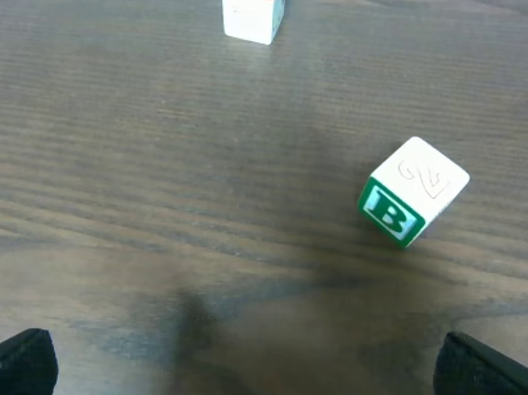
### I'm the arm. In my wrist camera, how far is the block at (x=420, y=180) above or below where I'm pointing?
up: 0.6 centimeters

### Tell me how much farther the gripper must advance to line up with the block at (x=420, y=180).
8.9 centimeters

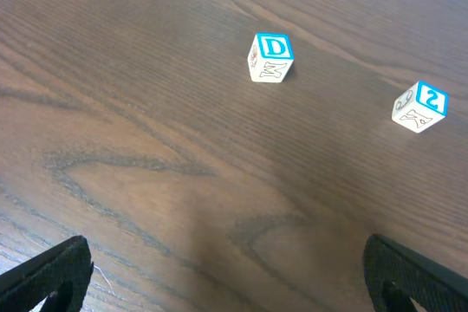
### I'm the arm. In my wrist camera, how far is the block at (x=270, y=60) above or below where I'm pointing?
up: 4.6 centimeters

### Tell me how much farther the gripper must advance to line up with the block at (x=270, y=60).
17.5 centimeters

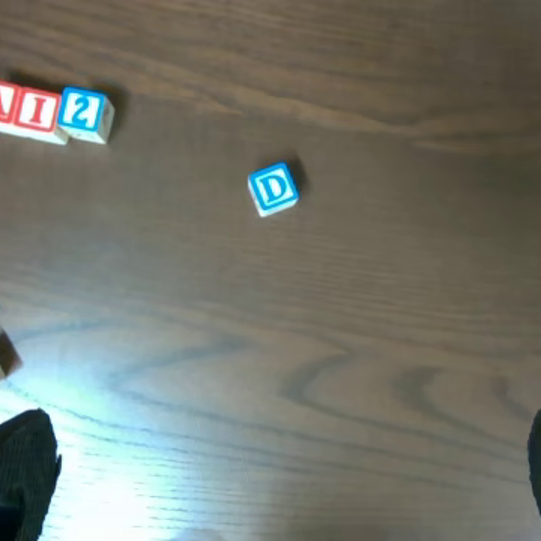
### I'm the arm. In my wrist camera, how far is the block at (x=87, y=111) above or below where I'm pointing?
up: 2.8 centimeters

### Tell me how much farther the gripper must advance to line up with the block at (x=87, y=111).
29.5 centimeters

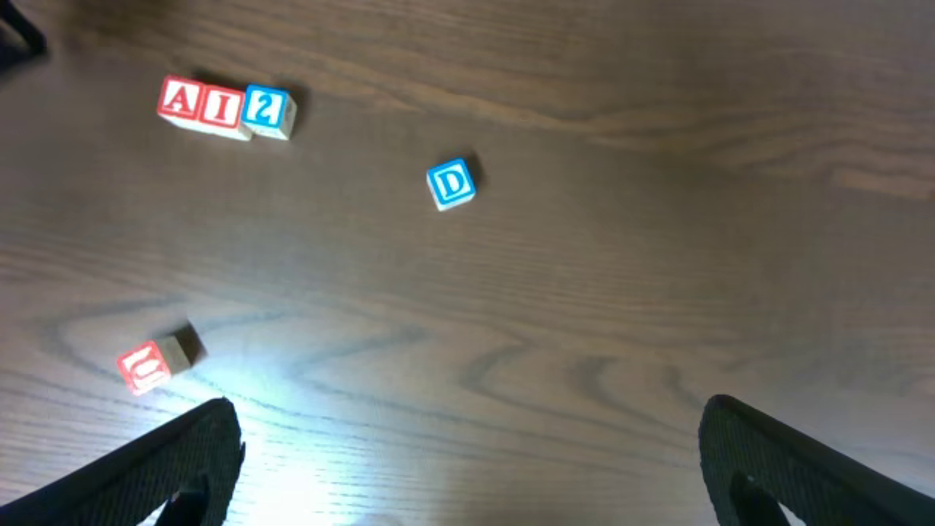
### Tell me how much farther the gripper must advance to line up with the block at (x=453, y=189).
28.3 centimeters

